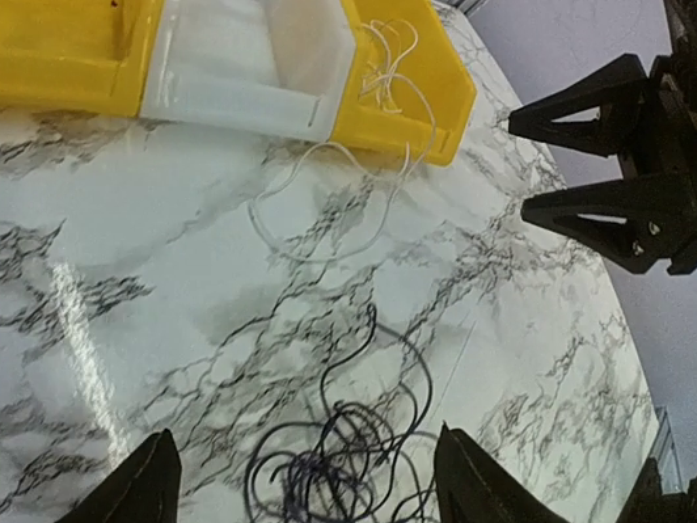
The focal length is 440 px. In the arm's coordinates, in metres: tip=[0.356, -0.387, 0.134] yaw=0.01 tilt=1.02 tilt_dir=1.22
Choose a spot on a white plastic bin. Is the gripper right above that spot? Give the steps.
White plastic bin: at (256, 46)
Where the gripper would land: (179, 445)
Offset right in the picture ≈ 0.026 m
Offset up in the picture ≈ 0.284 m
Picture right, in the arm's axes = (cos(yaw), sin(yaw)) = (cos(0.01), sin(0.01)) = (1.000, 0.010)
Picture up, in the arm's axes = (-sin(yaw), cos(yaw)) = (-0.010, 1.000)
Move = offset right · picture right + offset up · picture up = 0.026 · (1.000, 0.010) + 0.284 · (-0.010, 1.000) = (0.023, 0.284) m
Target = tip + move = (0.356, -0.387) + (0.023, 0.284) = (0.379, -0.103) m
Distance to move = √(0.023² + 0.284²) = 0.285 m
Lined up (within 0.02 m)? 0.285 ≥ 0.02, so no
